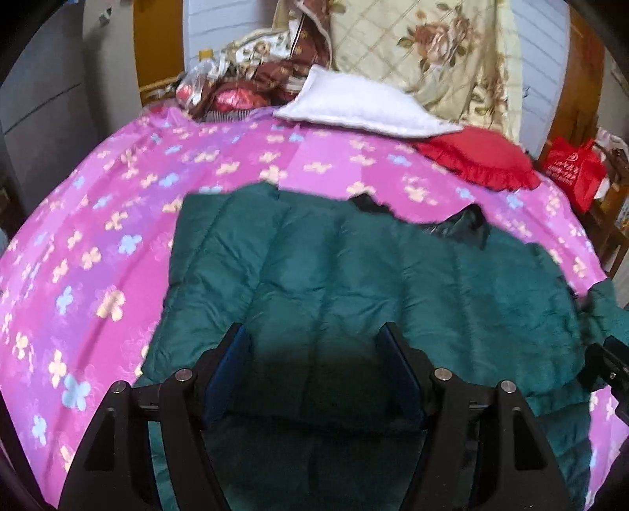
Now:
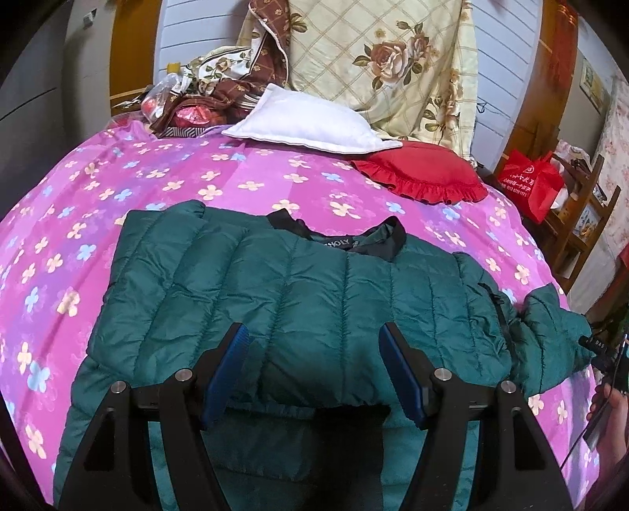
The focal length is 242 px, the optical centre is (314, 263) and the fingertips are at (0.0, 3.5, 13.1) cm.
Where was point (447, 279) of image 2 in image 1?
[533, 271]
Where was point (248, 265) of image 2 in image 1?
[355, 258]
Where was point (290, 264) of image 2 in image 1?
[398, 254]
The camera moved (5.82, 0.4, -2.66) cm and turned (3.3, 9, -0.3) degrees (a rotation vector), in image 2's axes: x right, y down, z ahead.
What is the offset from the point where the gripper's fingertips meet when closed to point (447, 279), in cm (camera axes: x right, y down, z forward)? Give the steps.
Same point in image 1: (533, 271)
Lens distortion: too large to triangulate
Depth by eye ≈ 24.3 cm
Right of the camera ≈ 15.0 cm
Down from the camera ≈ 1.8 cm
Offset = (right, down, depth) − fingertips = (15.0, 1.8, 24.3) − (0.0, 3.5, 13.1) = (15.0, -1.7, 11.2) cm
Between the fingers? no
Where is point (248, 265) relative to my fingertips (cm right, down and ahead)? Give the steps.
Same point in image 1: (355, 258)
Lens distortion: small
With the camera's turn undone = (355, 258) rotated by (-3.3, -9, 0.3) degrees = (317, 272)
Disparity in x = 317 − 248 = 69 px
Pixels from centre = 317 − 314 = 3 px
Depth = (focal length × move right − pixels from centre × move ahead) ÷ disparity = (242 × 5.82 − 3 × (-2.66)) ÷ 69 = (1408.44 − (-7.98)) ÷ 69 = 1416.42 ÷ 69 = 20.5 cm
Right of the camera ≈ -5.8 cm
Down from the camera ≈ 0.2 cm
Offset = (right, down, depth) − fingertips = (-5.8, 0.2, 20.5) − (0.0, 3.5, 13.1) = (-5.8, -3.3, 7.4) cm
Between the fingers? no
